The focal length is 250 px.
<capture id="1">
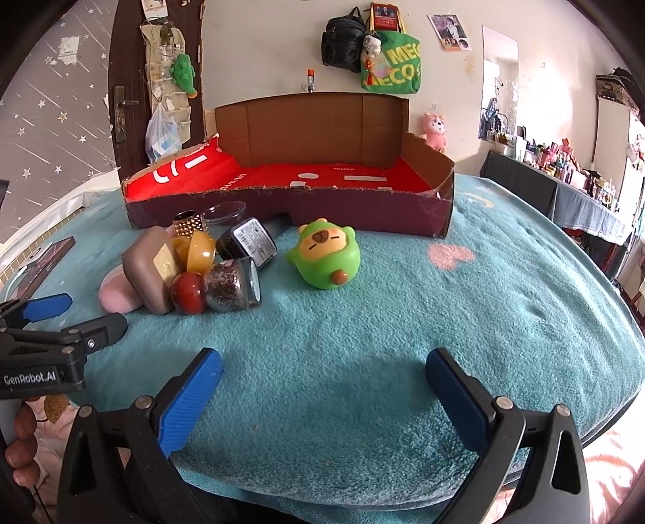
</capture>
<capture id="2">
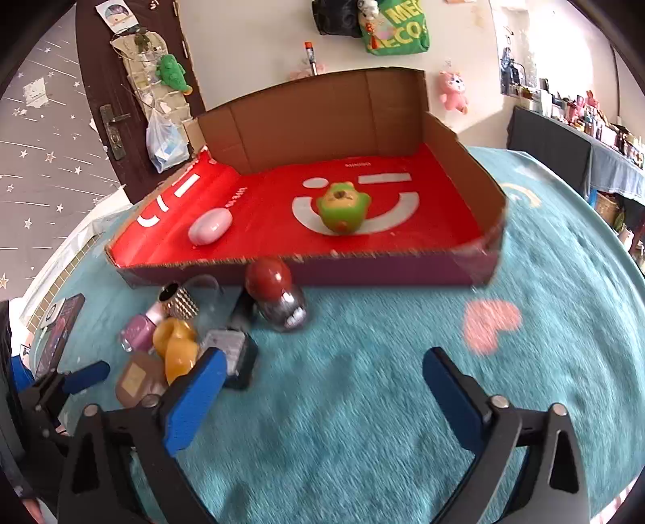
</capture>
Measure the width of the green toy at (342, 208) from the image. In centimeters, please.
Around 4.1 centimeters, I'd say.

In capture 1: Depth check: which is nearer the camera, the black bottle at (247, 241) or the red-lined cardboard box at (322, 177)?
Closer: the black bottle

